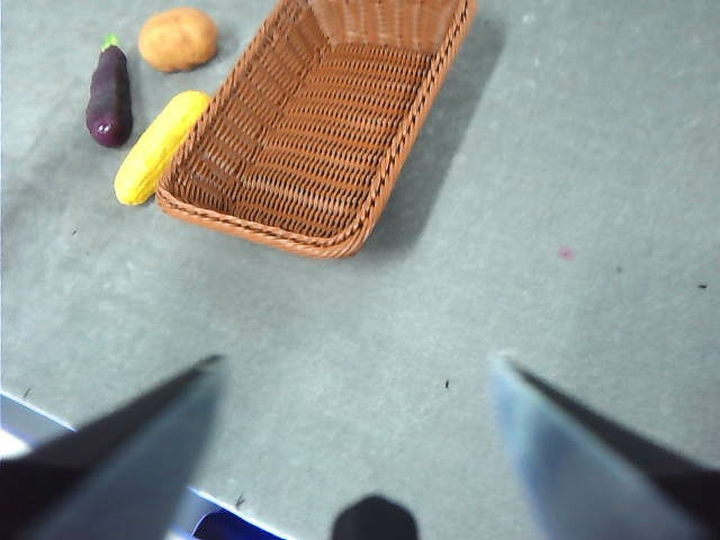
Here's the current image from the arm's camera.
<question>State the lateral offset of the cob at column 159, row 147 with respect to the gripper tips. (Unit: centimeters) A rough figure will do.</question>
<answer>Left 19 cm.</answer>
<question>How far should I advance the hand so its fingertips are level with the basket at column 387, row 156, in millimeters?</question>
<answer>262 mm.</answer>
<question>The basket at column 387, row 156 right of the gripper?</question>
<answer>Yes.</answer>
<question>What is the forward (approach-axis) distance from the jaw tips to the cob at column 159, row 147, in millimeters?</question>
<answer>368 mm.</answer>
